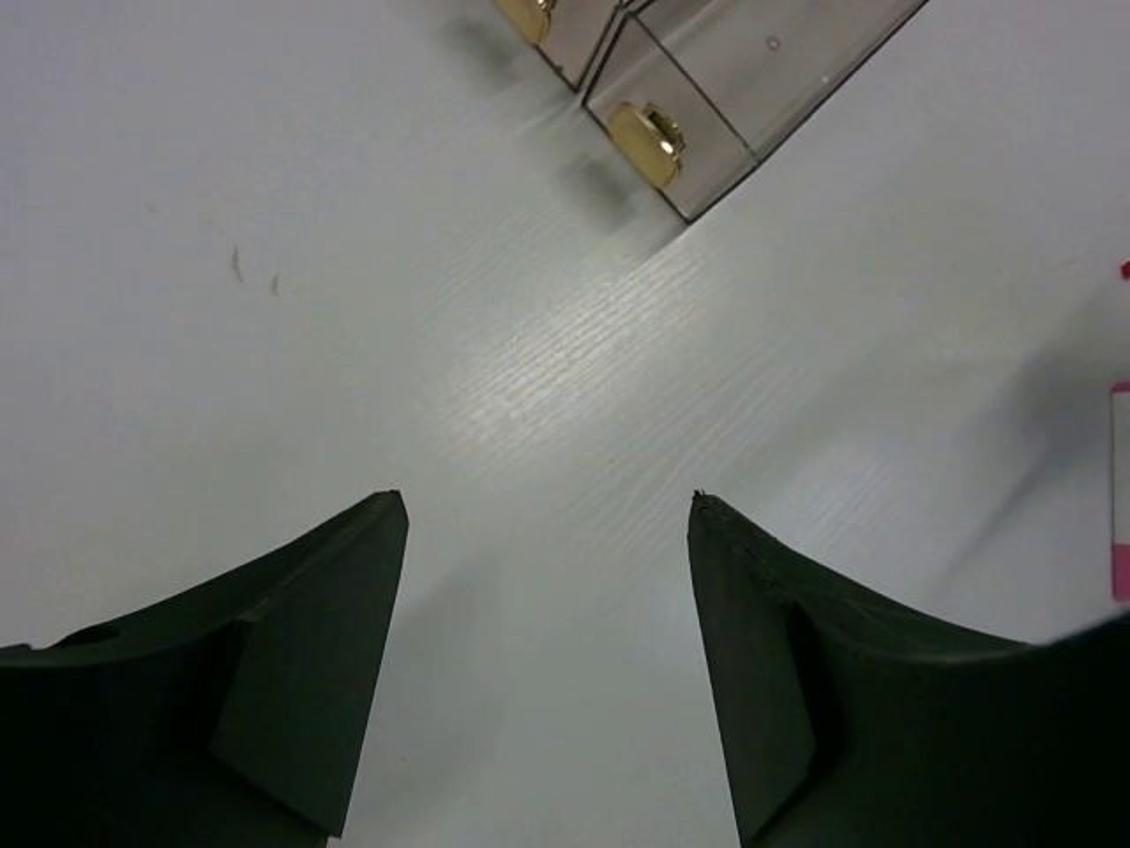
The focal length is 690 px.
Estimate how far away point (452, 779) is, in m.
0.280
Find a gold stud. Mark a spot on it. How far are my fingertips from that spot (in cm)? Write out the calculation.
Where the fingertips would meet: at (540, 511), depth ~ 14.9 cm
Gold stud: at (645, 133), depth ~ 28.8 cm
Ahead = object depth - fingertip depth = 28.8 - 14.9 = 13.9 cm
Right of the fingertips ~ 3.8 cm
Down from the fingertips ~ -14.0 cm
Straight-line distance = sqrt(ahead**2 + right**2 + down**2) = sqrt(13.9**2 + 3.8**2 + (-14.0)**2) = 20.1 cm
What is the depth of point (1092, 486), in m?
0.383
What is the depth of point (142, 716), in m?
0.061
